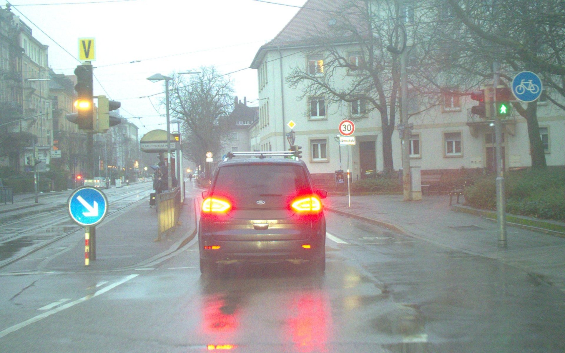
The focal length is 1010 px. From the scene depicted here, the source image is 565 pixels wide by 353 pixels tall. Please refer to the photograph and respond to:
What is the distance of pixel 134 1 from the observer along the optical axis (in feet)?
55.1

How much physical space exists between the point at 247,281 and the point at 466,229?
1065 cm

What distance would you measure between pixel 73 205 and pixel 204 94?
2769 millimetres

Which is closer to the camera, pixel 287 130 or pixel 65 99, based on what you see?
pixel 65 99

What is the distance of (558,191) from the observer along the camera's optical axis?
27419 mm

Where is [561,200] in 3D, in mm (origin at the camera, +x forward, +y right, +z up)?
(22542, 6281, -618)

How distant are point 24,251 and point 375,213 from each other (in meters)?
16.2

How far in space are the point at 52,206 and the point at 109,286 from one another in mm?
3344

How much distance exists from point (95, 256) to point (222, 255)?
3217mm

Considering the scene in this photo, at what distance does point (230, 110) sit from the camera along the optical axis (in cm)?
1677

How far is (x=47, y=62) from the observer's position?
664 inches

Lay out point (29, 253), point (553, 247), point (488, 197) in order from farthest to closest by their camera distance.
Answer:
1. point (488, 197)
2. point (553, 247)
3. point (29, 253)

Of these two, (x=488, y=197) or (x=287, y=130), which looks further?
(x=287, y=130)

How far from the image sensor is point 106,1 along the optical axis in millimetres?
16826

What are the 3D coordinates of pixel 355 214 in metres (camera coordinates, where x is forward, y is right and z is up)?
(32.36, 2.41, -1.31)

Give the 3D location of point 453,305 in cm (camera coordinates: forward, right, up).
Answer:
(1091, 187, -142)

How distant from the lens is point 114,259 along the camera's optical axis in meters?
16.1

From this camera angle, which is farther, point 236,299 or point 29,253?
point 29,253

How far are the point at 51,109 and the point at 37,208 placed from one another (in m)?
1.57

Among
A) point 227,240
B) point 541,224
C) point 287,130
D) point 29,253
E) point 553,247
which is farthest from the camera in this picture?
point 287,130

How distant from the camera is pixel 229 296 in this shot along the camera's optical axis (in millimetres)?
13586

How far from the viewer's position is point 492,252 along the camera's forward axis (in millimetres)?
18056

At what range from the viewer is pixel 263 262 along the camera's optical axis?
13.8 meters
